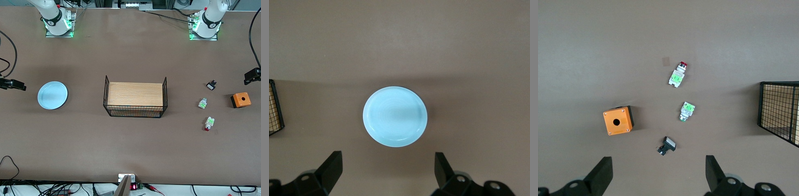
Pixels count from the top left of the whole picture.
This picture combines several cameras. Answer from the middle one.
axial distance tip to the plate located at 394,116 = 11.9 in.
